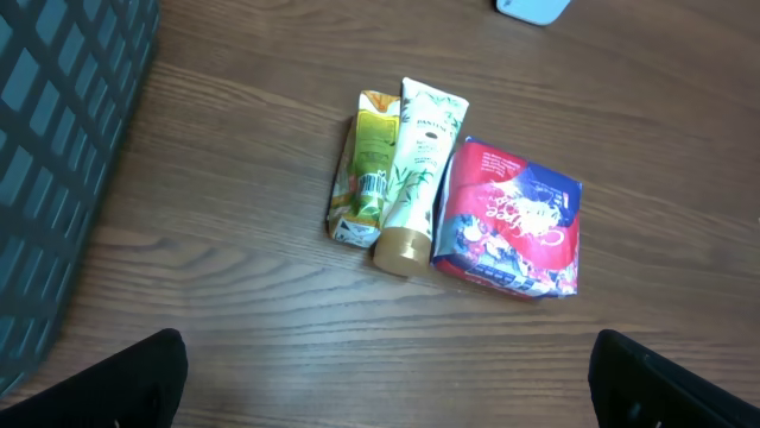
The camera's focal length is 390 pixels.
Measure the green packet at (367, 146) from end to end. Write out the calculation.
True size ≈ 14.0 cm
Edge pixels: (350, 243), (378, 92)
Size in pixels = √((378 − 350)² + (243 − 92)²) = 154 px
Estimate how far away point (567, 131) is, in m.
0.473
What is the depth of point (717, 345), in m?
0.437
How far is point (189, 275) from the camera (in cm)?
31.3
